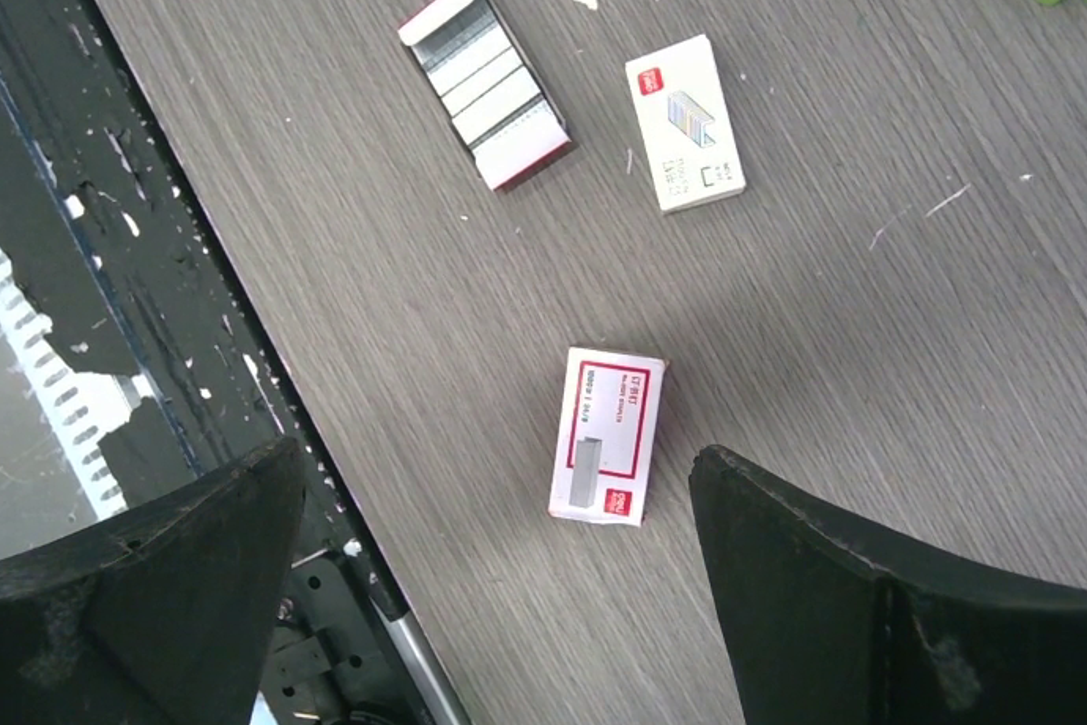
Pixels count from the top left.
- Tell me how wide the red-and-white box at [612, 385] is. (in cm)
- 3.6 centimeters
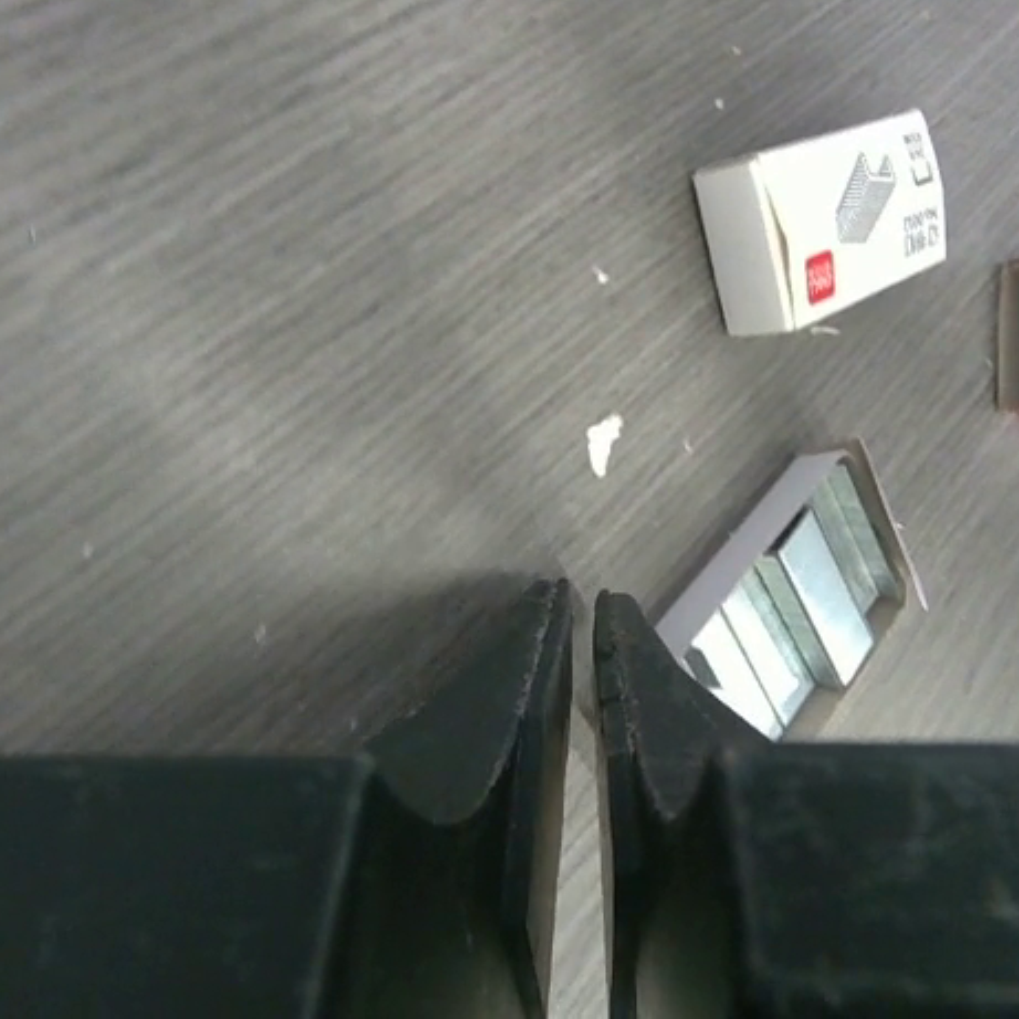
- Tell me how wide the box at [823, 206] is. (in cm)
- 3.0 centimeters
